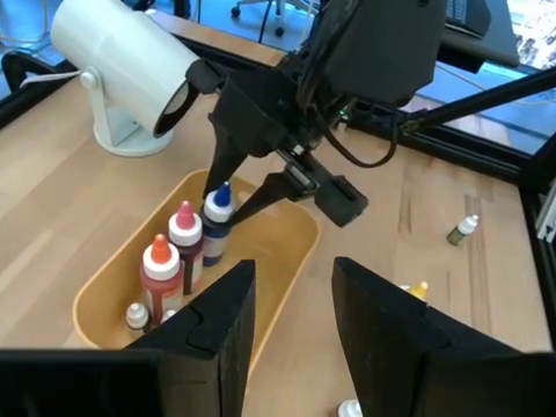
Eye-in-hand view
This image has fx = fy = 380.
Operator: How far is the large white cylinder from the closed-fingertip point along each camera axis (x right, y down, z forward)? Report x, y, z in m, measured from the fingertips.
Robot: (-0.171, -0.201, 0.281)
Operator: Express the orange-capped bottle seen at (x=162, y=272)'s location in a fingertip-centered frame whose axes match the camera (x right, y down, z forward). Units: m.
Robot: (-0.086, 0.027, 0.176)
